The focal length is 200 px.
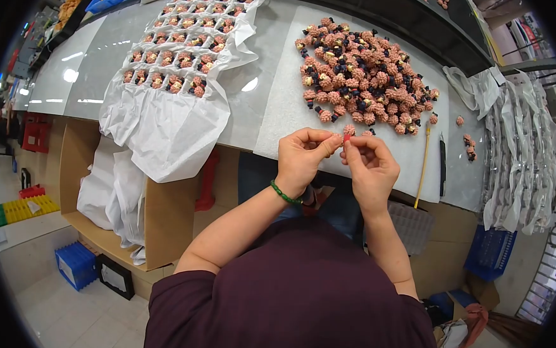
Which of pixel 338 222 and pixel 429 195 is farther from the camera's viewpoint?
pixel 338 222

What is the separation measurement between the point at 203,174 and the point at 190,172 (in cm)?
61.8

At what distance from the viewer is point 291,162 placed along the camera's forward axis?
0.249 metres

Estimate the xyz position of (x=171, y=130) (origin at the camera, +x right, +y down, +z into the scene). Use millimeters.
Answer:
(-164, -68, 263)

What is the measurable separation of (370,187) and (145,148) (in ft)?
1.075

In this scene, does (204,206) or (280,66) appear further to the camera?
(204,206)

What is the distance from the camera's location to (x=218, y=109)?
0.958 feet

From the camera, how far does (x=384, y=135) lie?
30.9 cm

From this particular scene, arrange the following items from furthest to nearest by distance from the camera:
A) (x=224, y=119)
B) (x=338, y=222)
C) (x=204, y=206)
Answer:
(x=204, y=206)
(x=338, y=222)
(x=224, y=119)

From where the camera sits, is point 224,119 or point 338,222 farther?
point 338,222

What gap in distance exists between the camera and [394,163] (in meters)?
0.211

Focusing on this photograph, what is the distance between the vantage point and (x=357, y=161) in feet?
0.770

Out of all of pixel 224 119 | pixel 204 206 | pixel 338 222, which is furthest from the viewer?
pixel 204 206

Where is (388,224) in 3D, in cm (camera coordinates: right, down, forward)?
(16.1, 7.3, 24.5)

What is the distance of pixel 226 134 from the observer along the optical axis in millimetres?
312

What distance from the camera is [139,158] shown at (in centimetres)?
24.6

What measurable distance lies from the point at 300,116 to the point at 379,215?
19.6 cm

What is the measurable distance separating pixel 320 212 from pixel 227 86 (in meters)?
0.406

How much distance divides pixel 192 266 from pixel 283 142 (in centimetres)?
22.8

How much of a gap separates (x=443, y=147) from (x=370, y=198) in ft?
0.863

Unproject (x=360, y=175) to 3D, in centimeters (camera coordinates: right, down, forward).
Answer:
(10.2, 0.2, 22.8)

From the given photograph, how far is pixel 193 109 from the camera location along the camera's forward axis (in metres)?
0.267

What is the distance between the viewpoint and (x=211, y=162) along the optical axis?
892 mm
